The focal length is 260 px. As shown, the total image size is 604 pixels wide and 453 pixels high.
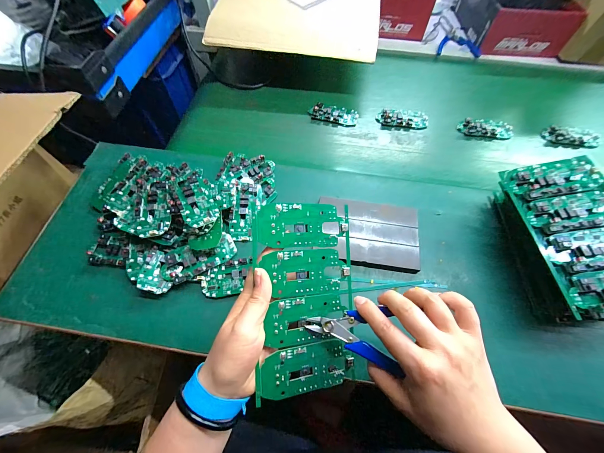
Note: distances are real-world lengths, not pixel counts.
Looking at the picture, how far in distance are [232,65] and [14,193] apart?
508 millimetres

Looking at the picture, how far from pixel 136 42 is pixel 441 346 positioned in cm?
68.5

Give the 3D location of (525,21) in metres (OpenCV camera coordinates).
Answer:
(0.455, -0.417, 0.528)

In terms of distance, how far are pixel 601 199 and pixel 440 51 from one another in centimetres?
47.4

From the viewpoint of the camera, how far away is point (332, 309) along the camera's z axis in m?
0.278

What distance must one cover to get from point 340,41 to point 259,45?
0.153 metres

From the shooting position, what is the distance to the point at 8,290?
340mm

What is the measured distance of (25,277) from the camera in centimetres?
34.9

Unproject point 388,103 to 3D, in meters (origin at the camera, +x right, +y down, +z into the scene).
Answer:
(0.177, -0.250, 0.528)

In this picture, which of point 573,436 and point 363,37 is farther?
point 573,436

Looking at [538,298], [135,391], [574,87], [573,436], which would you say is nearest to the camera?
[538,298]

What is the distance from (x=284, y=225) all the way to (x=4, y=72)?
61.0 cm

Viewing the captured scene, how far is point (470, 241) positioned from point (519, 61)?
518 mm

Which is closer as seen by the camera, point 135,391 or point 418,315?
point 418,315

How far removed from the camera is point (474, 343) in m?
0.214

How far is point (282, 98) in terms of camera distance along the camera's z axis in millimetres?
540

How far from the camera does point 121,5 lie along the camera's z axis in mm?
503

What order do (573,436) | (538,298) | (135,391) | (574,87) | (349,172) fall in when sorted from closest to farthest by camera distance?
(538,298)
(349,172)
(135,391)
(574,87)
(573,436)

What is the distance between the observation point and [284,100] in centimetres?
53.8

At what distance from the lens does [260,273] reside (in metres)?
0.237

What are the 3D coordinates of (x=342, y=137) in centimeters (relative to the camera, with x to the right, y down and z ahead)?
(7.6, -16.5, 48.3)

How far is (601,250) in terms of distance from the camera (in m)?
0.280

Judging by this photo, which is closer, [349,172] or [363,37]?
[349,172]
